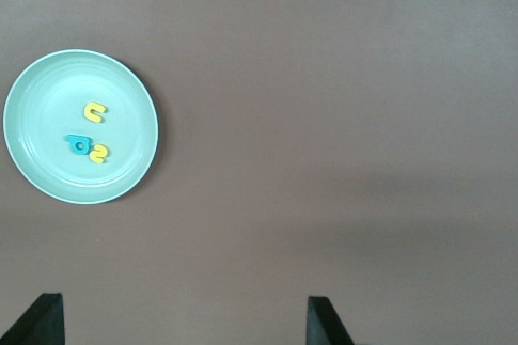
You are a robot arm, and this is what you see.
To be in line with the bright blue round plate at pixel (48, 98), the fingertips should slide 204 millimeters left.
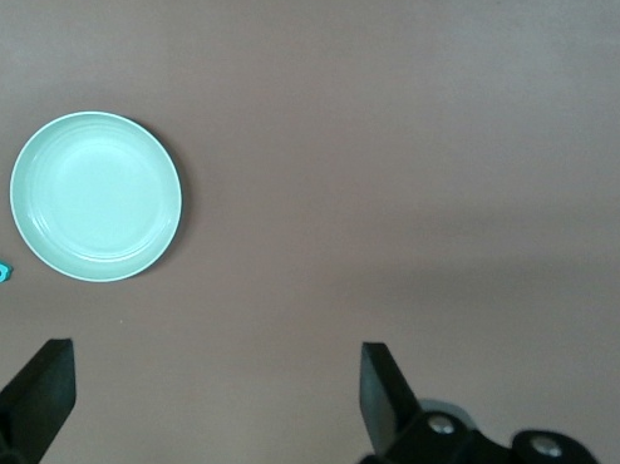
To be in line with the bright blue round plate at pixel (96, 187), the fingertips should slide 172 millimeters left.
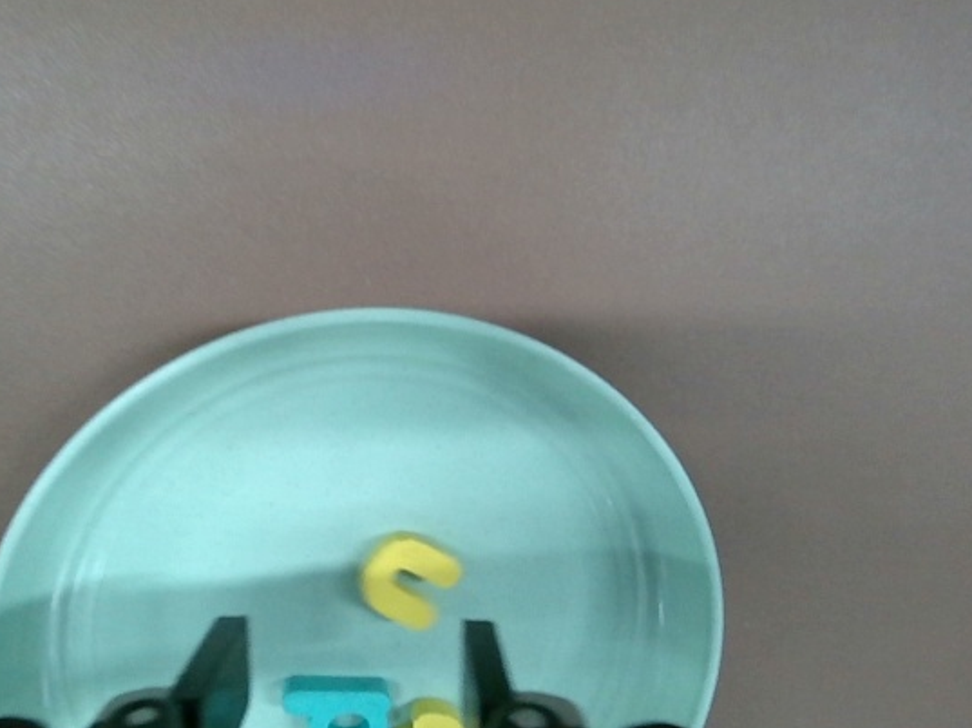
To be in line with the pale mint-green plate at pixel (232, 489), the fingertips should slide 36 millimeters left.
